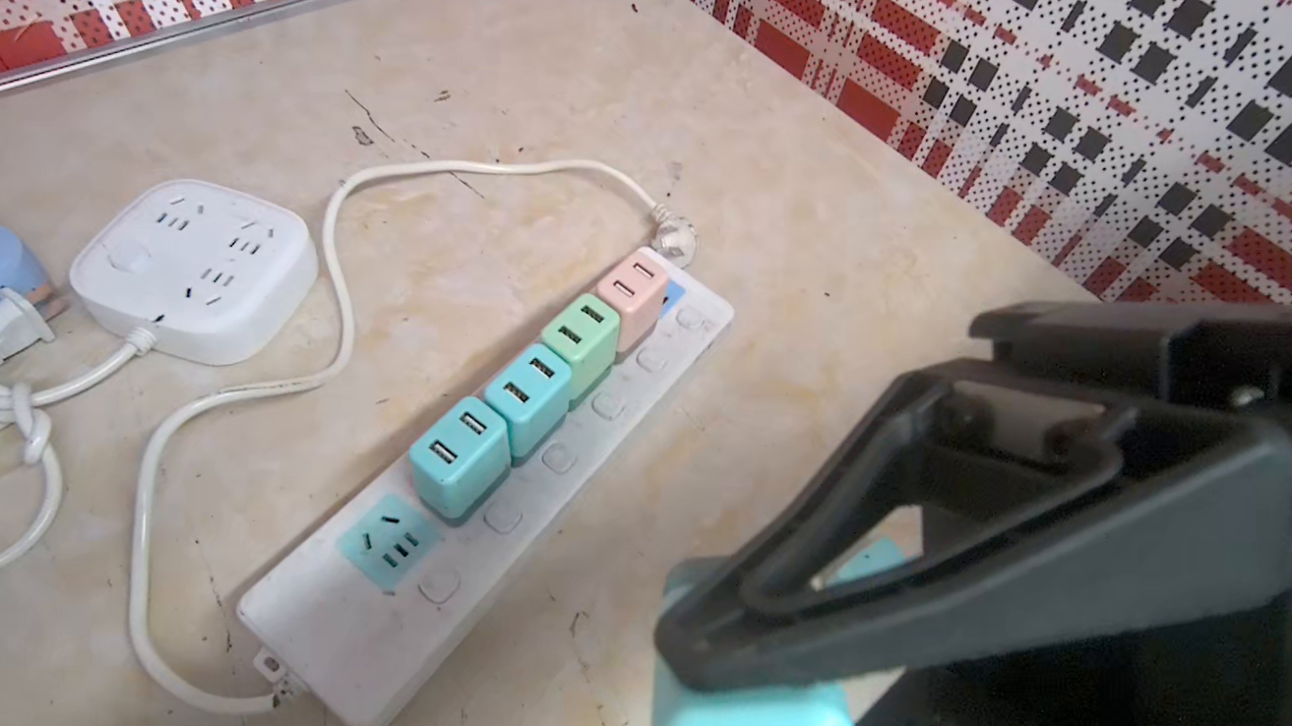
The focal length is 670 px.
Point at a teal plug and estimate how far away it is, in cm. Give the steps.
Location: (458, 457)
Opposite edges: (421, 497), (501, 417)
Apparent size = √((501 − 421)² + (497 − 417)²) = 113 px
Actual size ≈ 4.8 cm
Depth = focal length × actual size ÷ apparent size = 670 × 4.8 ÷ 113 = 28.5 cm
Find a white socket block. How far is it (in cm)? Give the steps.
Location: (195, 270)
Opposite edges: (164, 353), (222, 188)
Apparent size = √((222 − 164)² + (353 − 188)²) = 175 px
Actual size ≈ 10.3 cm
Depth = focal length × actual size ÷ apparent size = 670 × 10.3 ÷ 175 = 39.4 cm
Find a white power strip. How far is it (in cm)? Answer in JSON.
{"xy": [359, 642], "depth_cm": 28.5}
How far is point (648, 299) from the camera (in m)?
0.360
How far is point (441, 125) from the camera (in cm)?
50.7
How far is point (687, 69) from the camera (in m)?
0.613
